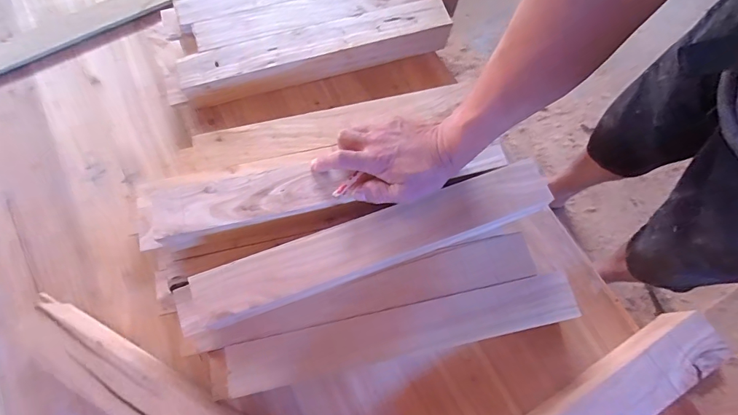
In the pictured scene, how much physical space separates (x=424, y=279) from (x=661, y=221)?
0.47 m

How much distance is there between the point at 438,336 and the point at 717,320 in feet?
3.77

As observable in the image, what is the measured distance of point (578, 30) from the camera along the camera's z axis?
0.33m

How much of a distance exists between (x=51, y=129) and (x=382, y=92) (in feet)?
1.78

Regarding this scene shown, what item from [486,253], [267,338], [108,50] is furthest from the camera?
[108,50]

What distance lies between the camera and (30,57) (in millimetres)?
634

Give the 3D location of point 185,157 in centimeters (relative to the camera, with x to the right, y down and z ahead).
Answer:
(-28.0, -7.6, 59.7)

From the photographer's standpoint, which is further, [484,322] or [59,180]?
[59,180]

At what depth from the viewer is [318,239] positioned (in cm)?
46.5

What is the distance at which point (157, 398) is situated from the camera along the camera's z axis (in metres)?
0.44

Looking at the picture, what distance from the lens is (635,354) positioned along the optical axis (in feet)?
1.67

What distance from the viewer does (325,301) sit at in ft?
1.64

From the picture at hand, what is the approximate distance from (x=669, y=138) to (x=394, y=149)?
1.740ft

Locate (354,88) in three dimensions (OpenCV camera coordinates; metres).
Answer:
(-0.027, -0.204, 0.700)

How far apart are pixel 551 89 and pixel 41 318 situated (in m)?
0.62

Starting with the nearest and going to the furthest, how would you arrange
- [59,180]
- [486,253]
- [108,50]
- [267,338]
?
[267,338] → [486,253] → [59,180] → [108,50]

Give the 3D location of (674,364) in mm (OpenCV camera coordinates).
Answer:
(357, 185, 503)

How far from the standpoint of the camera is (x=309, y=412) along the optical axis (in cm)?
51.7

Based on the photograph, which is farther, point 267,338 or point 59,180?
point 59,180

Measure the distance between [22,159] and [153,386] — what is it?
42.6 cm

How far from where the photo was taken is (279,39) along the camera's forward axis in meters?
0.63

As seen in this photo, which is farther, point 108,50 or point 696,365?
point 108,50

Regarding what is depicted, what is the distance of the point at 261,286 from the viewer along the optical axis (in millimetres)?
440
